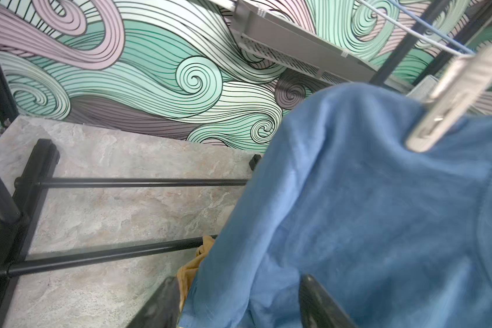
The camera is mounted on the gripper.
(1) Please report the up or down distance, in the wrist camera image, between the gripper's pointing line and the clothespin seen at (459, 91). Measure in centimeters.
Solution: 7.5 cm up
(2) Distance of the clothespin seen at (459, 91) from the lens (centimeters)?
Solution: 11.0 cm
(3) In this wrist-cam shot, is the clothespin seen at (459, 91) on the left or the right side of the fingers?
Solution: right
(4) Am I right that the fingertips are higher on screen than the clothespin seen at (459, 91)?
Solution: no
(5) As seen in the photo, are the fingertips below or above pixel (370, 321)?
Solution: above
